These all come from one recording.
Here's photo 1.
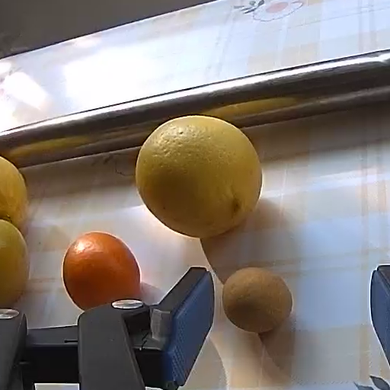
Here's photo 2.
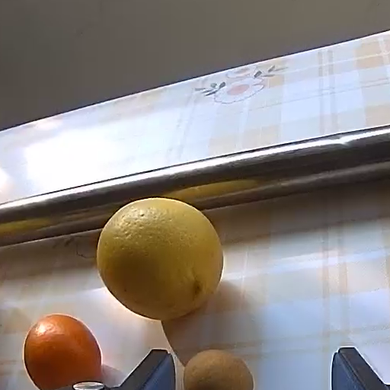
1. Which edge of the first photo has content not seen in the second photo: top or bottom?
bottom
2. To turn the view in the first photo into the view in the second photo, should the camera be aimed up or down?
up
